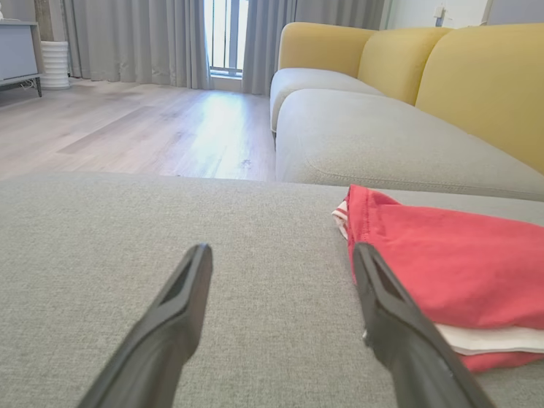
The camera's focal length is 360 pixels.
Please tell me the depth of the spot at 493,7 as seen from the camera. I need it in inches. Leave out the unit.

64.3

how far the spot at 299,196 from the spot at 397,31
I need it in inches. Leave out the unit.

81.7

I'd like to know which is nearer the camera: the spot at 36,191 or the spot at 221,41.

spot at 36,191

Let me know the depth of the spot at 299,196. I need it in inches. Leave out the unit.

16.6

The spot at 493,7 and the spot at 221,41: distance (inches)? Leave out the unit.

105.5

